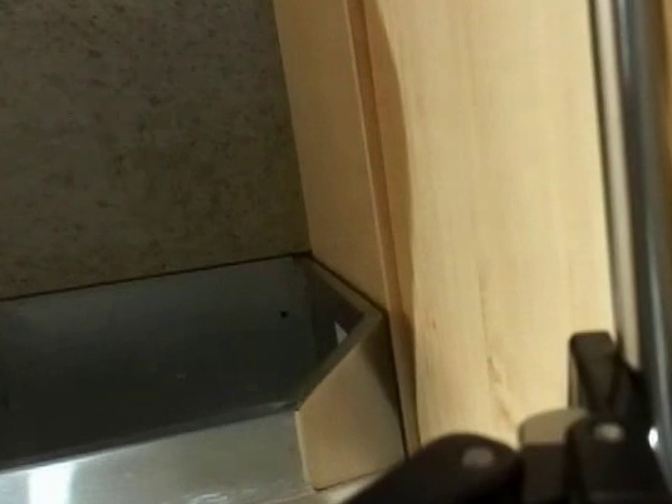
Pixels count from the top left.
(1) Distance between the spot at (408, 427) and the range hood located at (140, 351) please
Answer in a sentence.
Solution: They're about 30.5cm apart.
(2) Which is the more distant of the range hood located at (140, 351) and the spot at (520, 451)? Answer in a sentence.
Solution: The range hood located at (140, 351) sits farther back.
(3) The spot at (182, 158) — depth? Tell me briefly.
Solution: Maybe 74.9cm.
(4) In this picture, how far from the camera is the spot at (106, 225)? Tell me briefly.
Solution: 74.3cm, roughly.
